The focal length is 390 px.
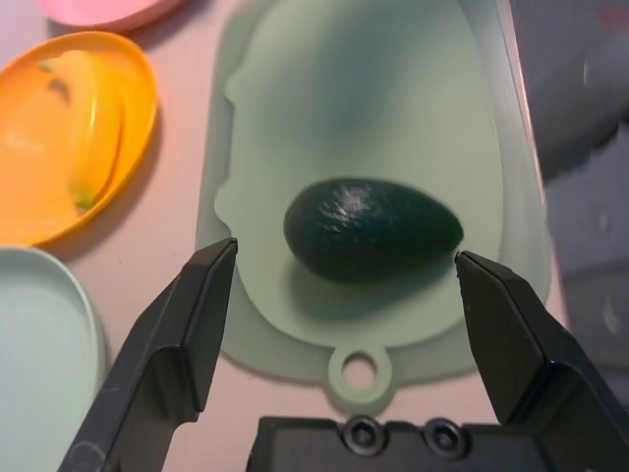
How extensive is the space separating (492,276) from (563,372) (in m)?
0.030

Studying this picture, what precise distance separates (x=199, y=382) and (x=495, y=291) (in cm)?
7.5

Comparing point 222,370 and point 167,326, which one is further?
point 222,370

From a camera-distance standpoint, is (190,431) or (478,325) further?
(190,431)

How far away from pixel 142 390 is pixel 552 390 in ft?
0.265

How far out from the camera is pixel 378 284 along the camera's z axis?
22.2 centimetres

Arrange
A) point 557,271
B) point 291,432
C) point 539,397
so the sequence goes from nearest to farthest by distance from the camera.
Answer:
point 291,432, point 539,397, point 557,271

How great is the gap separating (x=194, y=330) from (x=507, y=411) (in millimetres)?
74

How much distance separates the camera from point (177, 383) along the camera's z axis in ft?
0.272

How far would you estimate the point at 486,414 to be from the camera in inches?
7.34

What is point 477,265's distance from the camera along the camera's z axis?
0.111 m

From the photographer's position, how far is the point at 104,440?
0.060 metres

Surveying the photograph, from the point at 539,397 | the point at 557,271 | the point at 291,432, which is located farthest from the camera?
the point at 557,271

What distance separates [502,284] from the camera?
97 mm

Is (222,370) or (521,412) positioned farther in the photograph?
(222,370)

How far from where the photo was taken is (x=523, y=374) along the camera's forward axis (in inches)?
3.30

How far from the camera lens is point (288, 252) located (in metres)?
0.244

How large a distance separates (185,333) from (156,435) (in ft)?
0.066

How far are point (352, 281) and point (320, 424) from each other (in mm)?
151

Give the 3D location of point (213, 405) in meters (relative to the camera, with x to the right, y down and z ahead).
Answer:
(-0.059, 0.098, 0.227)

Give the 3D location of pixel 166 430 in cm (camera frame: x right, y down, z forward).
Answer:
(-3.1, 4.1, 8.2)

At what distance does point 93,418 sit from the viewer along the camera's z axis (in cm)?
6.3

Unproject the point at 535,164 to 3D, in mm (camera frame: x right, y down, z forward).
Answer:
(125, -42, 219)
